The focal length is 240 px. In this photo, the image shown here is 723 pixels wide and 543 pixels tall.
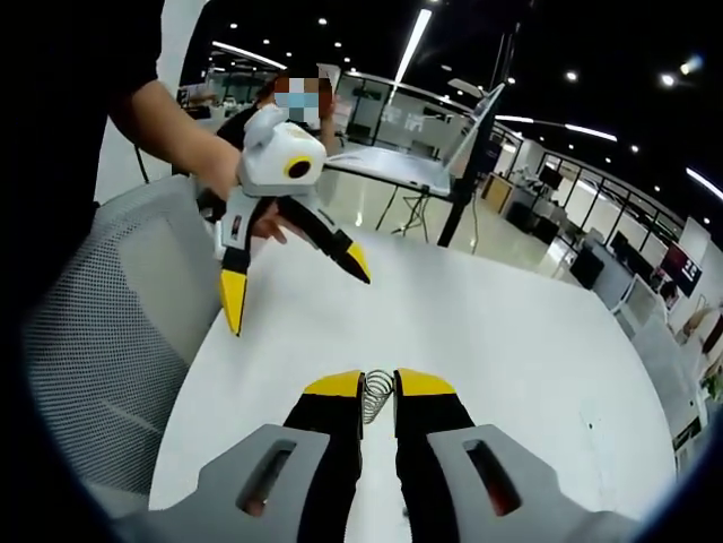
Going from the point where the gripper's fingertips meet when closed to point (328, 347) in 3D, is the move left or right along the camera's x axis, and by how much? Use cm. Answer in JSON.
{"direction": "left", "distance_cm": 5.5}

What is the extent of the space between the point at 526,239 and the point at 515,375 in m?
4.779

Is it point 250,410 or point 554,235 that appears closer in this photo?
point 250,410

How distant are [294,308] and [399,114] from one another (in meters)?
5.748

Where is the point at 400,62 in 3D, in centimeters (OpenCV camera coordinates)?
(64.2, -452.9, 385.3)

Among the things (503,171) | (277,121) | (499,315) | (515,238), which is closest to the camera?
(277,121)

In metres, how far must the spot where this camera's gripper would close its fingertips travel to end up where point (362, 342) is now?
0.166

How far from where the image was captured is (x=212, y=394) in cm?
17.4

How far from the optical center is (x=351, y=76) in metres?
4.291

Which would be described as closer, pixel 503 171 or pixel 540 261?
pixel 540 261

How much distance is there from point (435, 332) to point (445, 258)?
24.1cm

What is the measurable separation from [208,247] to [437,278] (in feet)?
1.293

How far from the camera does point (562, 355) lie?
345 mm

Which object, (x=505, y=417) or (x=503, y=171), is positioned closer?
(x=505, y=417)

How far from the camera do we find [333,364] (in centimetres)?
25.0

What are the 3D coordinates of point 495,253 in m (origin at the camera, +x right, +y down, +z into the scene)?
(1.621, -0.175, 2.847)

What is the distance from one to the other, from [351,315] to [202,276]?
0.206 meters

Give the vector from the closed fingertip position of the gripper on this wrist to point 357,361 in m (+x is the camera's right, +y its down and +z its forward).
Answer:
(-0.020, 0.047, 0.136)

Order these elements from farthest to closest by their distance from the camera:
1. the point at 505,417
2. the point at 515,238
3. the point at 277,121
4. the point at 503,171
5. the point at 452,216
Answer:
the point at 503,171 > the point at 515,238 > the point at 452,216 > the point at 505,417 > the point at 277,121

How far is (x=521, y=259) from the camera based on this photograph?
3004 mm

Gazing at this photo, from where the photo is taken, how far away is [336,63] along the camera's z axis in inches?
161.40

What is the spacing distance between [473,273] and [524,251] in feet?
11.938

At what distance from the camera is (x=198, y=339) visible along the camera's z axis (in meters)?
0.223

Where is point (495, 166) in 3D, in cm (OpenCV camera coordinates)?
(310.5, -251.7, 507.0)

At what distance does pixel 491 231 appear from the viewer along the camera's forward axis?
11.806 feet

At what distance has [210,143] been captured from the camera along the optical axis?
7.90 inches

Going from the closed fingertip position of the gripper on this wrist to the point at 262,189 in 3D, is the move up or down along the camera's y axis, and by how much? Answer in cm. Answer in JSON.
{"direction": "up", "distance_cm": 13.1}
